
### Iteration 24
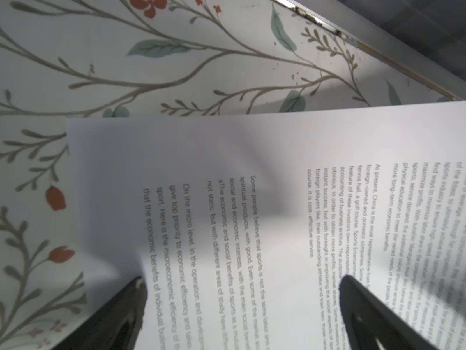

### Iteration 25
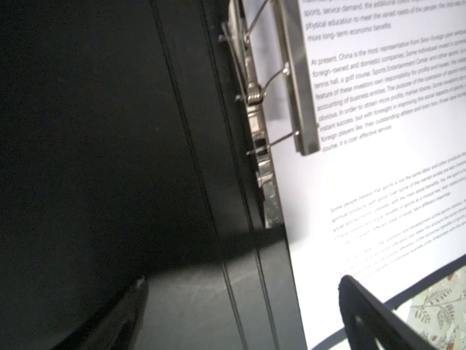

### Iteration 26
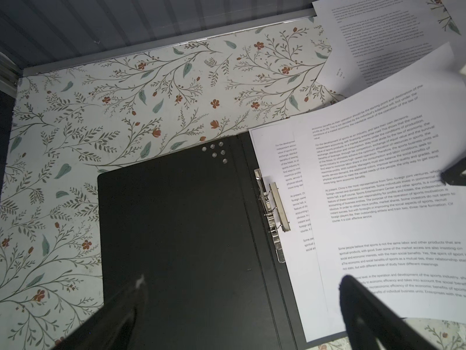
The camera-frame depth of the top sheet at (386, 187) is 0.272 metres.
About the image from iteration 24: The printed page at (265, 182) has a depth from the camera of 0.112 metres.
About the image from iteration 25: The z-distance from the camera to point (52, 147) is 0.082 metres.
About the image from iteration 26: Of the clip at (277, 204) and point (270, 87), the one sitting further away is point (270, 87).
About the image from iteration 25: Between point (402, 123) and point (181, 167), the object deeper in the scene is point (402, 123).
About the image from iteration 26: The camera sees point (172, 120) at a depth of 0.366 metres.
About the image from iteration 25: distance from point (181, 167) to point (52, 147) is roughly 0.050 metres
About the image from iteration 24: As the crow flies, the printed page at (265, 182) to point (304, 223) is 0.035 metres.
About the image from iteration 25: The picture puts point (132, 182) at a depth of 0.091 metres.
